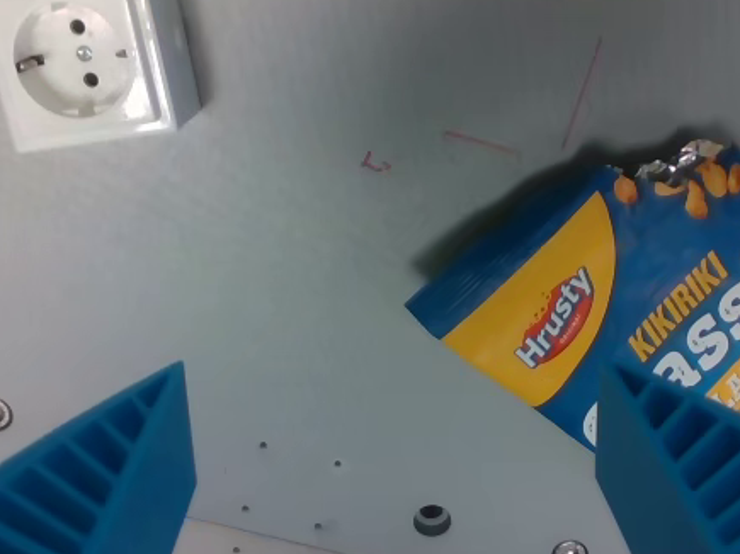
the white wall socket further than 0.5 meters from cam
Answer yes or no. no
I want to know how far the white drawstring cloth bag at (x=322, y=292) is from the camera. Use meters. white drawstring cloth bag not visible
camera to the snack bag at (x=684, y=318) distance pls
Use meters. 0.427 meters
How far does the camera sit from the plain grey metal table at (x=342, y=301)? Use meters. 0.459 meters
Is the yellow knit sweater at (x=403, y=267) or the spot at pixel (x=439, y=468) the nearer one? yellow knit sweater not found
